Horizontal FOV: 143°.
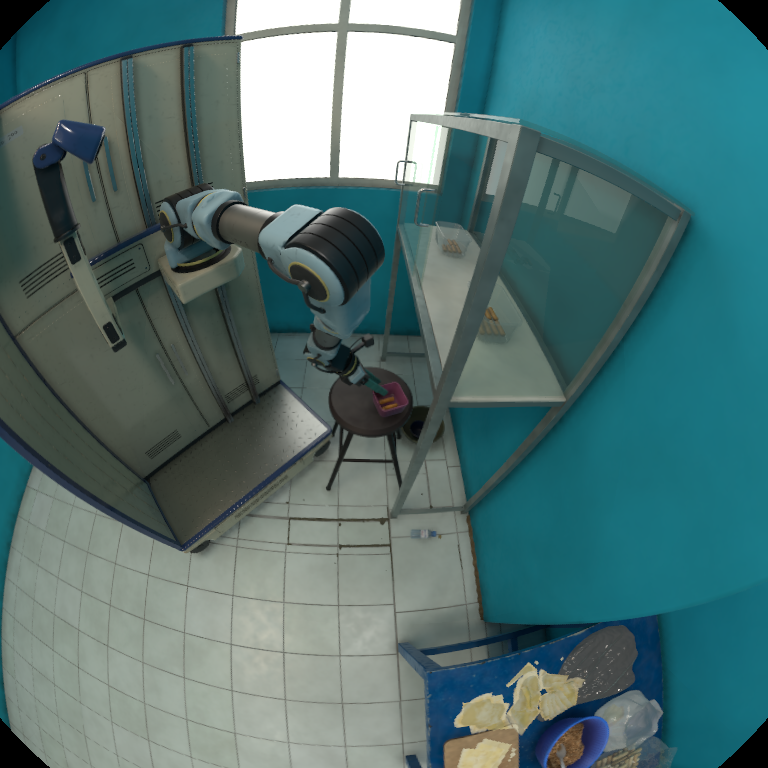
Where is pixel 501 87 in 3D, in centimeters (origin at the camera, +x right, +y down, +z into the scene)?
(42.7, -107.8, 68.2)

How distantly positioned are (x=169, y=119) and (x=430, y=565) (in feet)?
5.171

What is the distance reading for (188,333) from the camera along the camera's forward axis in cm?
77.1

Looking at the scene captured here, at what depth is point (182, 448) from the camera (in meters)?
1.023

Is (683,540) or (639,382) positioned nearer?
(683,540)

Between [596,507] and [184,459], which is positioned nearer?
[596,507]

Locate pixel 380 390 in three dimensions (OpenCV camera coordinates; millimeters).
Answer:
(-10, 18, 842)

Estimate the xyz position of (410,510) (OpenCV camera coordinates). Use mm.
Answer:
(102, 485, 1105)

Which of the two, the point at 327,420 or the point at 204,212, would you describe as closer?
the point at 204,212

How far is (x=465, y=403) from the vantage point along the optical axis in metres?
0.553

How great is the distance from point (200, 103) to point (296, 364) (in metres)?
1.323

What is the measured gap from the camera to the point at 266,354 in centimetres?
113.0

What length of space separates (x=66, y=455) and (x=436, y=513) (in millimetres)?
1248

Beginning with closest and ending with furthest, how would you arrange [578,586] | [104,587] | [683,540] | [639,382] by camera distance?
1. [683,540]
2. [639,382]
3. [578,586]
4. [104,587]

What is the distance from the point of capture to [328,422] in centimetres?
139.6

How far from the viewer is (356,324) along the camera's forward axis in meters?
0.450

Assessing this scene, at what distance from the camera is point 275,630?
795 mm

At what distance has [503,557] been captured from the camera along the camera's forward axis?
824 mm

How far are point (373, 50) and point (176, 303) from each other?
1214mm

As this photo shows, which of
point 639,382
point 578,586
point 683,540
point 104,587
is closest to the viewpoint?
point 683,540

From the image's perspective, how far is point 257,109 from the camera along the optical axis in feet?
2.768

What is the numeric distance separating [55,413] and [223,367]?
2.008ft

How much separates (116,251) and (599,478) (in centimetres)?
112.9
